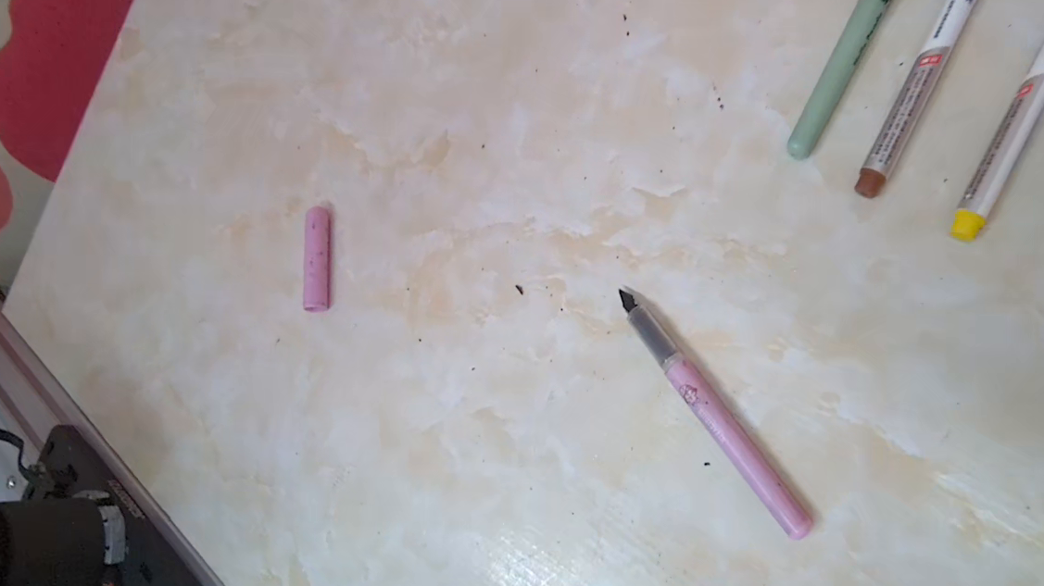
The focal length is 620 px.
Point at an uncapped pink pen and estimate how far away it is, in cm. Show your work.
Pixel: (721, 417)
Edges: (620, 288), (809, 533)
Apparent size = sqrt((809 - 620)^2 + (533 - 288)^2) = 309 px
Real size: about 12.4 cm
Depth = focal length * real size / apparent size = 620 * 12.4 / 309 = 24.9 cm
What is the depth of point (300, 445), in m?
0.361
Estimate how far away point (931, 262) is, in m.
0.238
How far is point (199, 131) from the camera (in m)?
0.448
